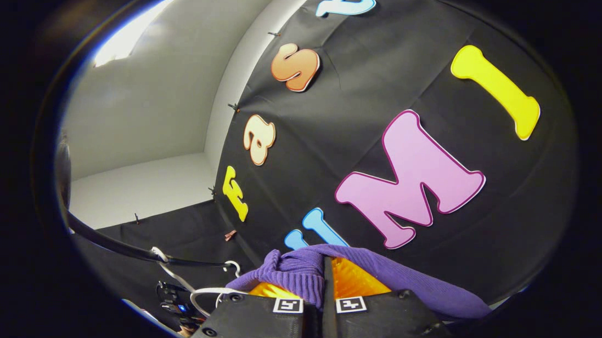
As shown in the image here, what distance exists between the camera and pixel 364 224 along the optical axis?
0.46 meters

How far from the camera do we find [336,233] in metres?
0.53

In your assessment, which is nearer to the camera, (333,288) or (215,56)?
(333,288)

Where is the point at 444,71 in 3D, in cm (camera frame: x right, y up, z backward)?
(32.5, 26.4, -24.2)

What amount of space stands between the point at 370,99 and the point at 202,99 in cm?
215.4

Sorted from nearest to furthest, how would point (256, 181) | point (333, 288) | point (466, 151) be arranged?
point (333, 288) < point (466, 151) < point (256, 181)

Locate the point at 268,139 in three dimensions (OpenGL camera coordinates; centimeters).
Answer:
(-13.6, 13.7, -70.5)

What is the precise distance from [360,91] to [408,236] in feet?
1.56

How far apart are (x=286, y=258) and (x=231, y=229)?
118.8 cm

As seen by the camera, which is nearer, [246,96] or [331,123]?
[331,123]

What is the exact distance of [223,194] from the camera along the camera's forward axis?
113.1 centimetres

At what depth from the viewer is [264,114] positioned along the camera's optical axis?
27.88 inches

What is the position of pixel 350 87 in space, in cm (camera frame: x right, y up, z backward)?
(13.5, 26.0, -43.2)

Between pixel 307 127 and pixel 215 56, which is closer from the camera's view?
pixel 307 127

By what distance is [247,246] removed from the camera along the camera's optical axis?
98.7 cm

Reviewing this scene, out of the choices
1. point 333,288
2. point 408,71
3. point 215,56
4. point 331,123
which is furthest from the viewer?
point 215,56

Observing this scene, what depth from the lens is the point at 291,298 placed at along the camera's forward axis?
0.227 ft

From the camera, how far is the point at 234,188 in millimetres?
985

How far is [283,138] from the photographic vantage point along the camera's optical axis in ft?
2.10

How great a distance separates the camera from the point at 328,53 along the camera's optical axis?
18.03 inches

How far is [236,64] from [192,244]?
1.94 metres

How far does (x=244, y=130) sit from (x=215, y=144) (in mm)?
1403

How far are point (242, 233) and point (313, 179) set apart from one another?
755mm
